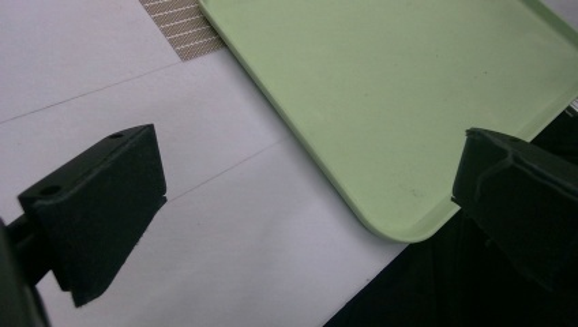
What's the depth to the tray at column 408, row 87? About 257 millimetres
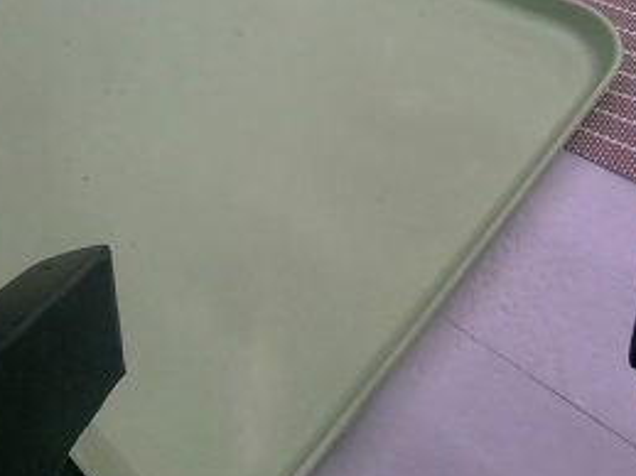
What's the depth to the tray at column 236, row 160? About 233 millimetres
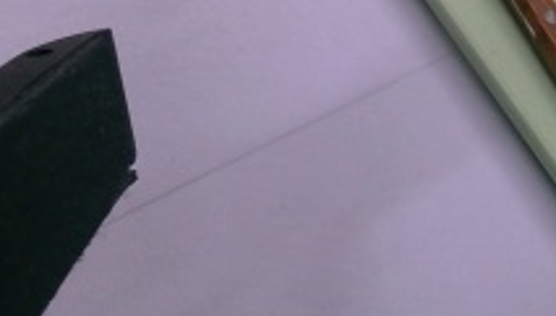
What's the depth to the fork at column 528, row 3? About 200 millimetres
